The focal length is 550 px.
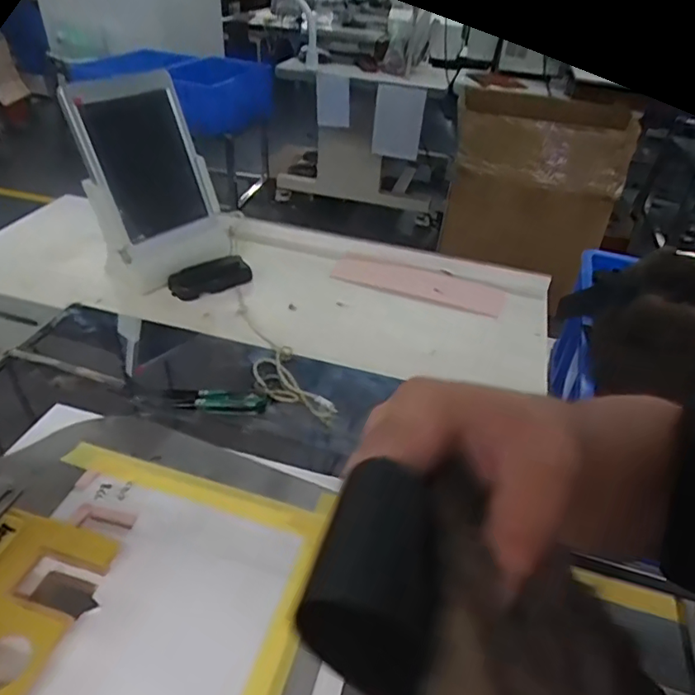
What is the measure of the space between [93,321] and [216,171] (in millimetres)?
2194

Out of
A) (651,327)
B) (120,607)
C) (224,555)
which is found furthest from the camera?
(651,327)

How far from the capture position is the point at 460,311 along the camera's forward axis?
0.731m

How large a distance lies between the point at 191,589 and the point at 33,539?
119mm

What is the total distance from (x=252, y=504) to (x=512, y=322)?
1.385 feet

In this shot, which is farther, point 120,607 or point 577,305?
point 577,305

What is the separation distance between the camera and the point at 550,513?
202 mm

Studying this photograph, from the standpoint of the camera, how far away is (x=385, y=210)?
2773mm

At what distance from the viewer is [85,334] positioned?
0.605m

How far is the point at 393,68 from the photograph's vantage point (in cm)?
227.4

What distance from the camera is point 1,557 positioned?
379mm

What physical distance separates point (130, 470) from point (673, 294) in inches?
28.00

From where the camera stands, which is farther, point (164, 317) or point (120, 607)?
point (164, 317)

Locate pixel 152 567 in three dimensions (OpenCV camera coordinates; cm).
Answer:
(-14.6, 16.4, 40.7)

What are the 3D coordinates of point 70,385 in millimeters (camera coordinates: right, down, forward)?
(-276, 37, 544)

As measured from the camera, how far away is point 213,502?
0.455 metres

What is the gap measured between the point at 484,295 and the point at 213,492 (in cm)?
46.1

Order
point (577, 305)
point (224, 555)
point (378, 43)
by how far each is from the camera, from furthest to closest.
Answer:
point (378, 43)
point (577, 305)
point (224, 555)

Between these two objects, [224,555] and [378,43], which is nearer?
[224,555]

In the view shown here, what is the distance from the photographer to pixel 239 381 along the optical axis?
0.620m

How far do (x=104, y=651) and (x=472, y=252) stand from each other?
2.179 meters

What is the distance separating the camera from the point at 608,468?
345 mm

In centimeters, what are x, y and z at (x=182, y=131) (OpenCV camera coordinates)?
(-21.8, -28.5, 71.9)
